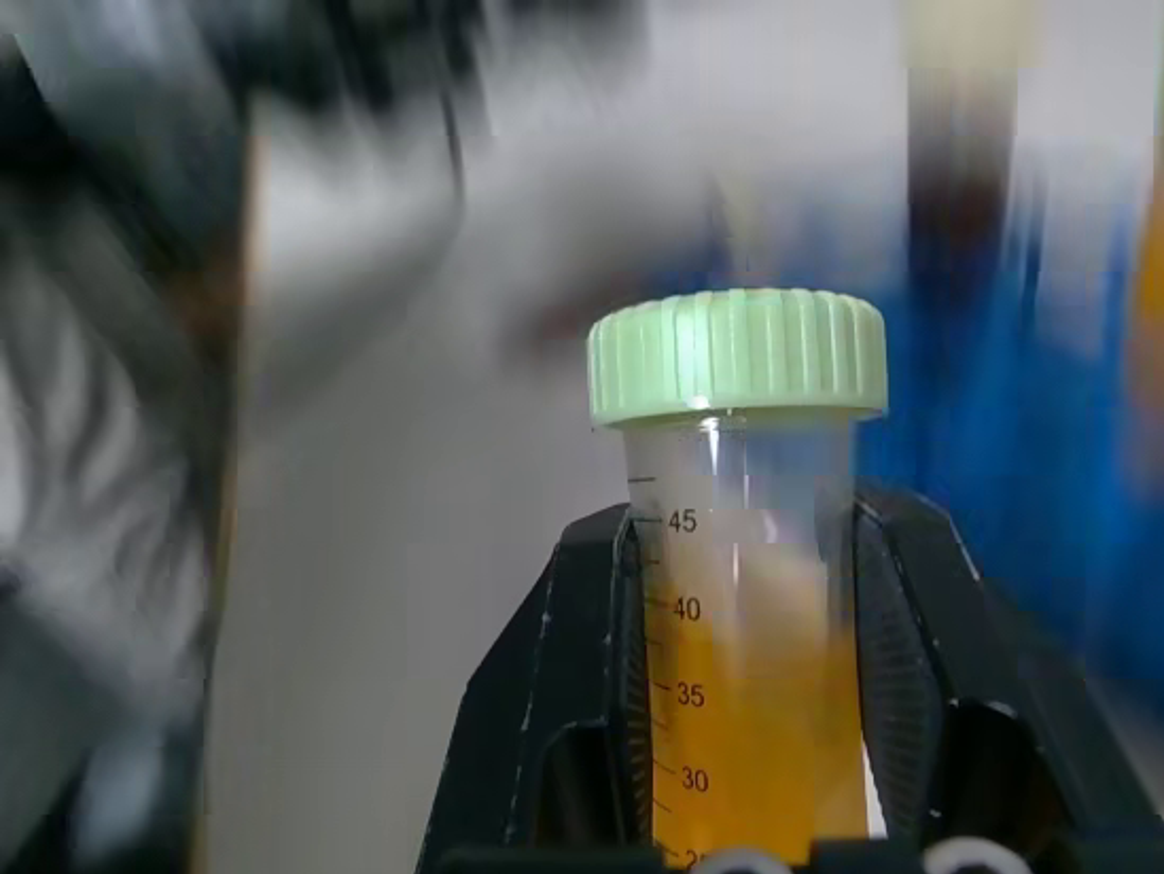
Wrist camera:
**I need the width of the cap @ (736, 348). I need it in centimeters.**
1.2 centimetres

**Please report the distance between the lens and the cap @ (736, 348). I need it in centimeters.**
8.3 centimetres

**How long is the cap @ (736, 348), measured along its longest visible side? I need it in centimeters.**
3.2 centimetres

